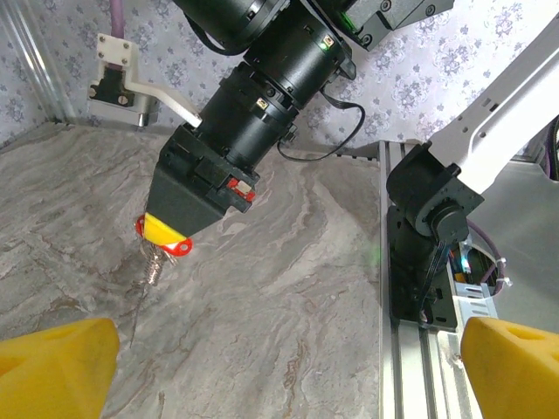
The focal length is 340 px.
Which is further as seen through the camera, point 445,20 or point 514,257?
point 445,20

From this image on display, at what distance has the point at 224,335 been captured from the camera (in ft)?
1.186

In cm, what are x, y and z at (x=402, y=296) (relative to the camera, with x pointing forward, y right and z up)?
(39.3, 13.6, -9.9)

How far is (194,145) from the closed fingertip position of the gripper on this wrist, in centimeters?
14.8

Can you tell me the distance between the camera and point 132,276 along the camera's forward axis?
1.377 ft

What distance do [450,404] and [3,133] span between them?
877 millimetres

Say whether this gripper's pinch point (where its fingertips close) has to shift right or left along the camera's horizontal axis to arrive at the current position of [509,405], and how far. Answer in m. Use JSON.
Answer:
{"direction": "right", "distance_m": 0.049}

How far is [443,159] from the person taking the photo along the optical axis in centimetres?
33.5

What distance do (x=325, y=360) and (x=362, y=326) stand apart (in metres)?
0.058

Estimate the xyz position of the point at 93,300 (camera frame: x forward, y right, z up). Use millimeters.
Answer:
(392, -219, -105)

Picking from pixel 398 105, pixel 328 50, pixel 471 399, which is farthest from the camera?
pixel 398 105

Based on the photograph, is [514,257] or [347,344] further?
[514,257]

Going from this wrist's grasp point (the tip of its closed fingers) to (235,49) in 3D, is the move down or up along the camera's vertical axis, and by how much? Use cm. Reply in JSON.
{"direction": "up", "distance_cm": 13.5}

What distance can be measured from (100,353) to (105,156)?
0.629 m

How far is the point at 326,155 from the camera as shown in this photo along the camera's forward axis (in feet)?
2.043

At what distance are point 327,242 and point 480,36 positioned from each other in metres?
0.421

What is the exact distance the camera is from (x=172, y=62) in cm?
68.2

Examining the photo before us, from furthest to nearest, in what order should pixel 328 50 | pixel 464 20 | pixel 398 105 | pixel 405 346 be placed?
1. pixel 398 105
2. pixel 464 20
3. pixel 405 346
4. pixel 328 50

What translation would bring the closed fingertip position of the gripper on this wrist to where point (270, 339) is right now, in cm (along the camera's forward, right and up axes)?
(26.7, -1.5, -10.1)

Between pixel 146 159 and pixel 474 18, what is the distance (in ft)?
1.958

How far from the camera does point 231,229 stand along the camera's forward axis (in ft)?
1.598

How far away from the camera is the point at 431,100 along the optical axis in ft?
2.046

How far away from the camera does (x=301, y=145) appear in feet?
2.403

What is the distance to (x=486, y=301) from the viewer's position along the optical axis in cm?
39.9

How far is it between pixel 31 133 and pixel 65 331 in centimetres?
79.3

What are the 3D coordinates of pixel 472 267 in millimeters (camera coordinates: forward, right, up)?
(442, 246, -75)

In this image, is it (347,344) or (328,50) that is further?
(347,344)
